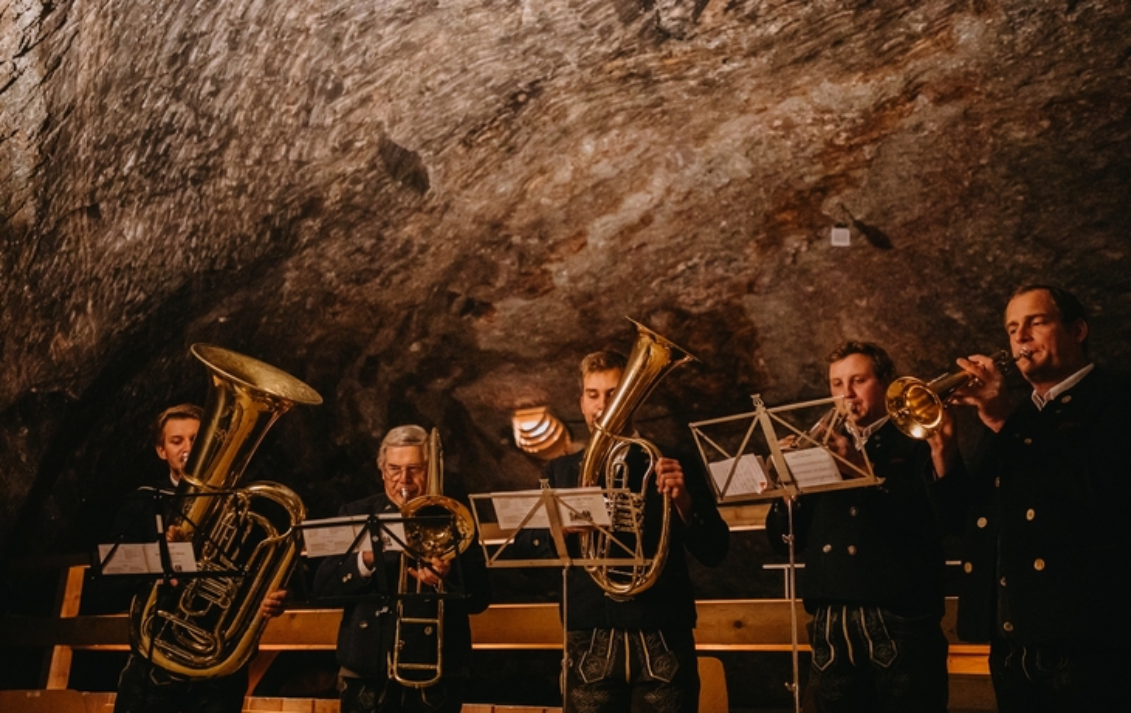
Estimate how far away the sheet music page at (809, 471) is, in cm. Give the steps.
Endpoints: (789, 471), (835, 462)
Physical span ~ 16.5 cm
Span in the image = sqrt((835 - 789)**2 + (471 - 462)**2) = 47 px
Focal length ~ 1000 px
Distance from the camera = focal length * physical span / span in the image = 1000 * 16.5 / 47 = 351.1 cm
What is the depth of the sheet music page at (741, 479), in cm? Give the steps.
Endpoints: (713, 483), (764, 471)
Physical span ~ 19.3 cm
Span in the image = sqrt((764 - 713)**2 + (483 - 471)**2) = 52 px
Distance from the camera = focal length * physical span / span in the image = 1000 * 19.3 / 52 = 371.2 cm
